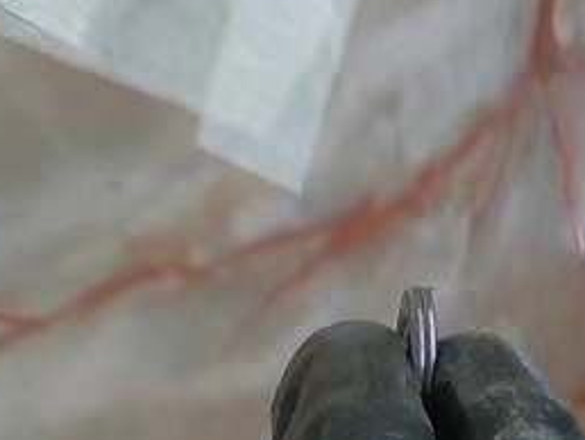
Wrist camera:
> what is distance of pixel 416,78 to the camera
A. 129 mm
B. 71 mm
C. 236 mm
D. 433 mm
C. 236 mm
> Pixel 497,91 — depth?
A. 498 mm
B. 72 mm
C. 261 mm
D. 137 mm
C. 261 mm
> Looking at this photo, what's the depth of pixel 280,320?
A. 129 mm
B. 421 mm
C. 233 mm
C. 233 mm
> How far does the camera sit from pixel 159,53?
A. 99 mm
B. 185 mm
B. 185 mm
